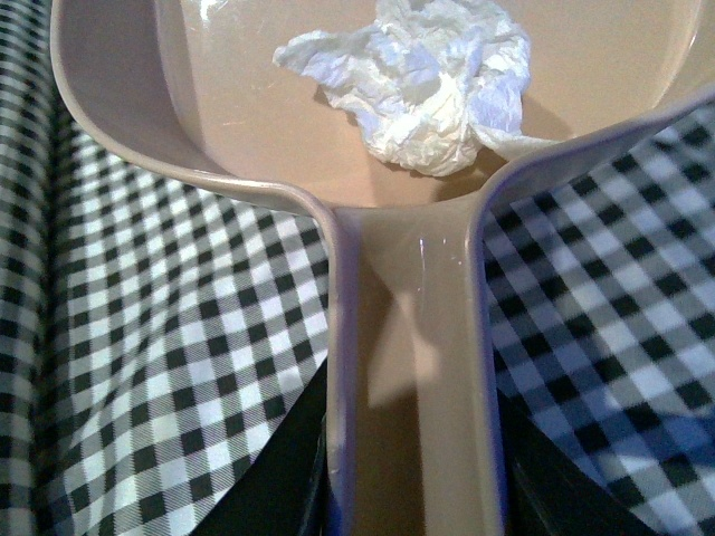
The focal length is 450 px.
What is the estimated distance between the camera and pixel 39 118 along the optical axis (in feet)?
1.09

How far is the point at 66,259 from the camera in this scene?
0.29 meters

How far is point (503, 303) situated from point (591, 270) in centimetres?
4.2

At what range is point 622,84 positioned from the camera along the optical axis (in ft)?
0.49

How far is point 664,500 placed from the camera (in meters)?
0.16

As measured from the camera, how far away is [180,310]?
0.23 m

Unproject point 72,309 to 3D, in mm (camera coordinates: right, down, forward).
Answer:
(-170, 21, 264)

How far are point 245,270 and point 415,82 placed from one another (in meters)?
0.14

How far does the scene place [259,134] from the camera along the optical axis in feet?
0.56

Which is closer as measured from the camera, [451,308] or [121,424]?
[451,308]

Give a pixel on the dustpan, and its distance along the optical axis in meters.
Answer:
(223,123), 0.175 meters

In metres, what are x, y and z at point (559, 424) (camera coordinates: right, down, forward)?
(0.080, 0.059, 0.174)

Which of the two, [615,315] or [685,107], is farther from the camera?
[615,315]

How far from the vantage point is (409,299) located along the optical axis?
0.10 meters

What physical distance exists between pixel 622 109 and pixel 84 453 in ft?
0.87

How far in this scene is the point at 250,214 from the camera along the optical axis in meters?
0.26

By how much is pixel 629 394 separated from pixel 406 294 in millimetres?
131
